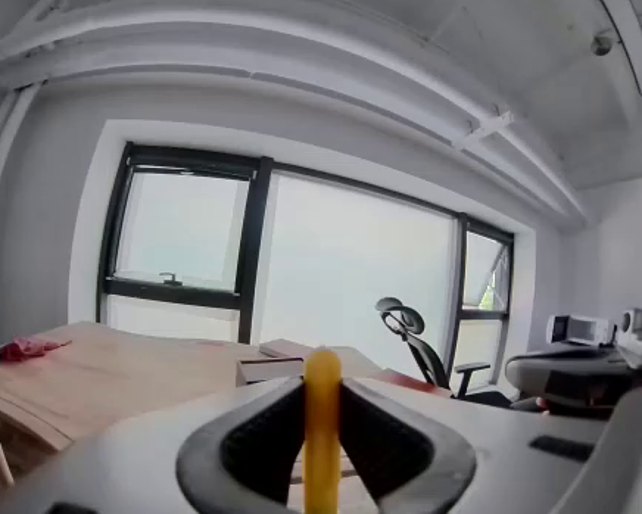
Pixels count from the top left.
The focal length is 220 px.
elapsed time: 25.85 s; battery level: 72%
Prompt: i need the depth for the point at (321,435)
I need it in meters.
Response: ~0.09 m

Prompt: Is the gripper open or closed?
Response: The gripper is closed around an object.

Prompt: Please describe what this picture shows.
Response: The picture shows a robot gripper holding a yellow, rod-like object in a pale room with dark-framed windows, a wooden surface, an office chair and exposed pipes near the ceiling.

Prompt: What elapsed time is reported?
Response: The reported elapsed time is 25.85 s.

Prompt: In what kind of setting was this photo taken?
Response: It was taken indoors, in a room resembling an office or workshop.

